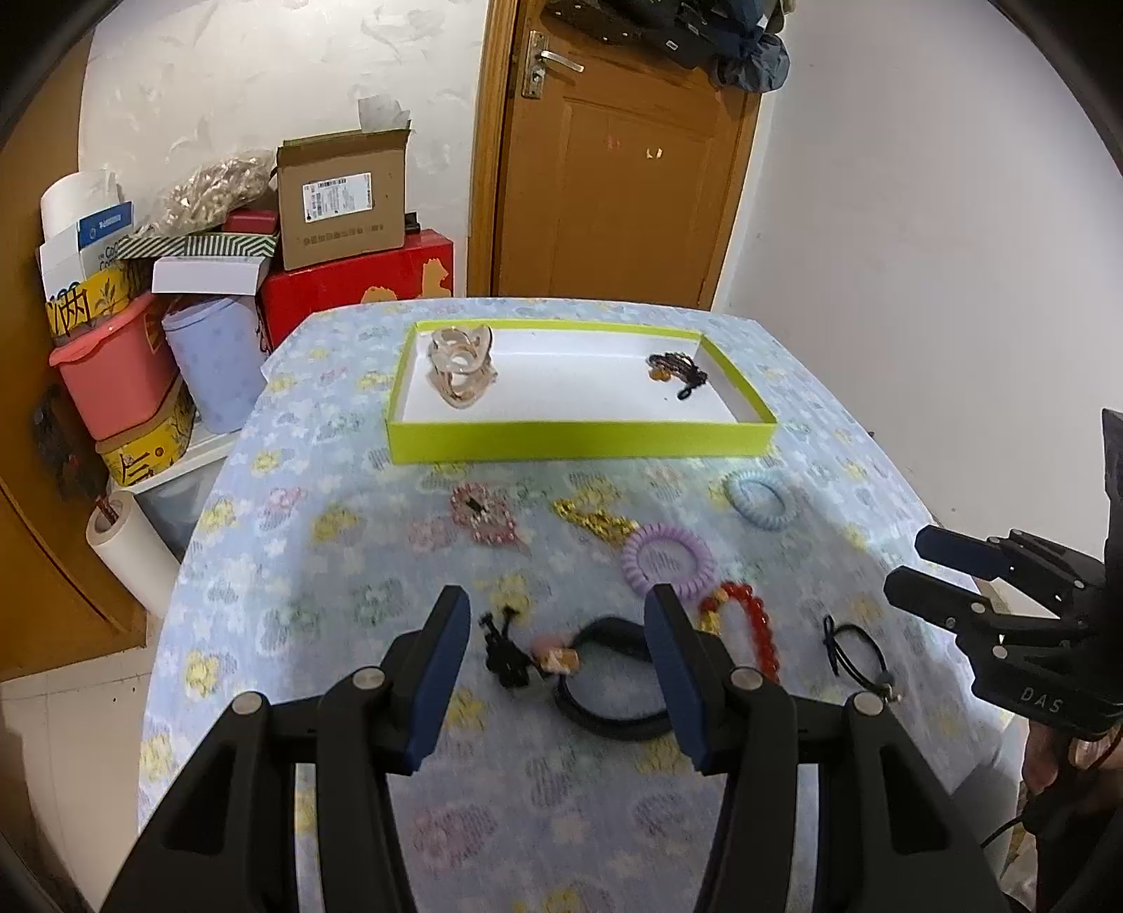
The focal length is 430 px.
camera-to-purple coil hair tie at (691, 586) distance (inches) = 8.5
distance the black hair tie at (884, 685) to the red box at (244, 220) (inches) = 37.2
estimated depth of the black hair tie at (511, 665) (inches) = 6.8
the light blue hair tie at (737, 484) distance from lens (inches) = 11.1
